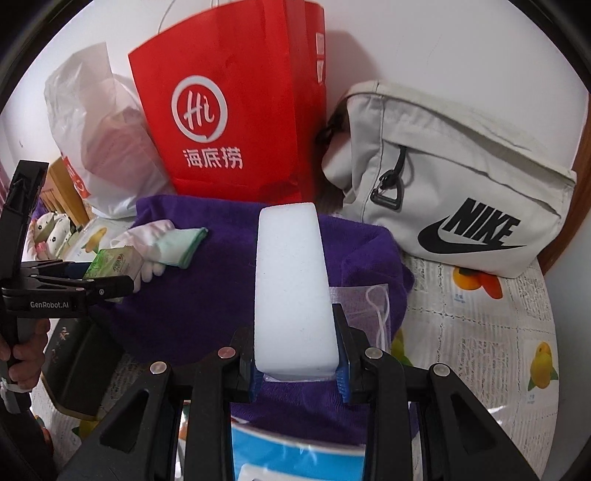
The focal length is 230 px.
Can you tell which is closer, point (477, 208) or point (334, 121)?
point (477, 208)

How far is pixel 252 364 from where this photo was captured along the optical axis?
72 millimetres

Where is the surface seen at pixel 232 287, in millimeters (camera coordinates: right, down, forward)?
(-73, 38, 232)

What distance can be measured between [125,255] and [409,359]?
29.9cm

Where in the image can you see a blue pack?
[296, 458]

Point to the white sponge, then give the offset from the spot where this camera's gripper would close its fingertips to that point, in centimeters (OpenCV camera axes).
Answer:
(291, 288), offset (-0.5, -2.2, -3.8)

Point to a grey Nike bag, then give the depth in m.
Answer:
(461,184), 0.169 m

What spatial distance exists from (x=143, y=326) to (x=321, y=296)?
0.727ft

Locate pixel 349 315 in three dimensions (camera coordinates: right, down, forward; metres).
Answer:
(0.038, 0.049, 0.170)

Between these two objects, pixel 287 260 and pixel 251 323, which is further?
pixel 251 323

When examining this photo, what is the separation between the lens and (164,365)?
0.062m

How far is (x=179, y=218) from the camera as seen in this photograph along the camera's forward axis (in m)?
0.294

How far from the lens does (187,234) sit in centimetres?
27.1

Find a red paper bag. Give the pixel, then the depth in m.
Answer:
(236,122), 0.204 m

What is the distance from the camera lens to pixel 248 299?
8.73 inches

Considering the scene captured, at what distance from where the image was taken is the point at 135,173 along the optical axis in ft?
0.912

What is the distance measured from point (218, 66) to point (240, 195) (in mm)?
163

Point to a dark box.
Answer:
(77, 366)

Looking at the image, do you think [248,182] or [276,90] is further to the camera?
[248,182]

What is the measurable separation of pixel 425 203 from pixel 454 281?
10.8cm

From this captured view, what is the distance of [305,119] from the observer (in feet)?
0.693

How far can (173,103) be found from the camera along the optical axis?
0.649ft
